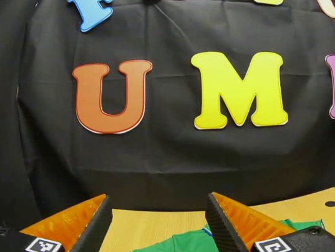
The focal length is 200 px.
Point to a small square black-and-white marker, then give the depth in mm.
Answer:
[43, 247], 60 mm

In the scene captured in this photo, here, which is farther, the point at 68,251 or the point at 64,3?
the point at 64,3

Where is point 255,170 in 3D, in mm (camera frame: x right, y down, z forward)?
(330, 191, 684)

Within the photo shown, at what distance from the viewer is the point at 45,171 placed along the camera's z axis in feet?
2.31

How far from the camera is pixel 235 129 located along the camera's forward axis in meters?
0.69

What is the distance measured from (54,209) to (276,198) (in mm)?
942

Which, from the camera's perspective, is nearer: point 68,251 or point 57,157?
point 68,251

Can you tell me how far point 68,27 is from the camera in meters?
0.75

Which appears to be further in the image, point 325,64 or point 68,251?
point 325,64

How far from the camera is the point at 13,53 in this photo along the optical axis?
1.976ft

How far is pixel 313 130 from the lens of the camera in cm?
67.1

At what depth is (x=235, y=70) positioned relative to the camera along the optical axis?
70.0 cm

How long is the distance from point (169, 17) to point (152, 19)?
0.249ft

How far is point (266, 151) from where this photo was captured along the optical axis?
68.2cm

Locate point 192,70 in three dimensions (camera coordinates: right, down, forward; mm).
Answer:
(94, -232, 716)

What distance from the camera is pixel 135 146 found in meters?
0.72

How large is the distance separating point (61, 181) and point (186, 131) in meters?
0.56

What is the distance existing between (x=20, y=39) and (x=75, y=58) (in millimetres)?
297
